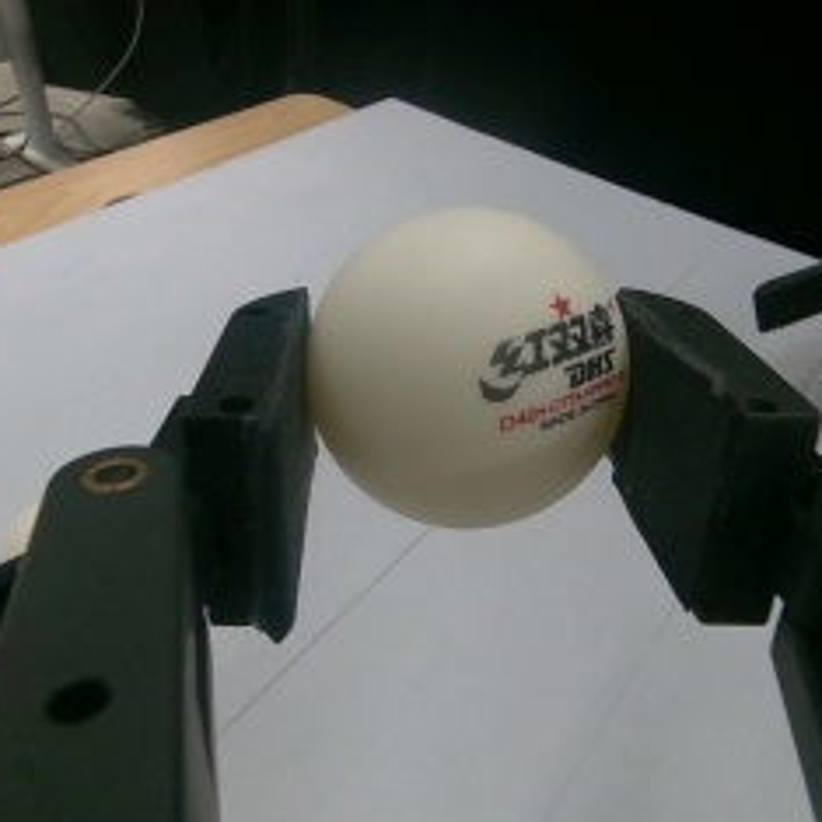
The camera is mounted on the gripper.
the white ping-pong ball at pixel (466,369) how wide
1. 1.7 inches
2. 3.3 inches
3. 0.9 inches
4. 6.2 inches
1.
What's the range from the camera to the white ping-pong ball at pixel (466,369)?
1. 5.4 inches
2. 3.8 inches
2.
